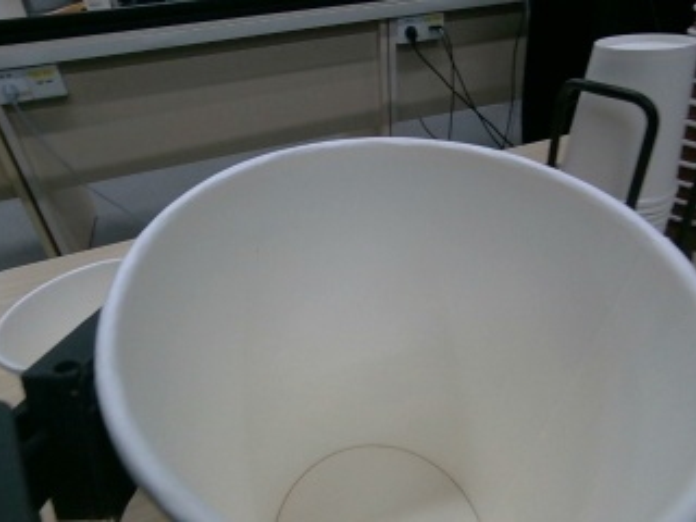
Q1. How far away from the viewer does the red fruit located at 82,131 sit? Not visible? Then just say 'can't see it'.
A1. can't see it

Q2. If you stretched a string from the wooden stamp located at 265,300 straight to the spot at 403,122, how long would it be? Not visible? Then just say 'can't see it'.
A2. can't see it

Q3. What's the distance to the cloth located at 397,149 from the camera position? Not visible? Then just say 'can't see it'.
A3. can't see it

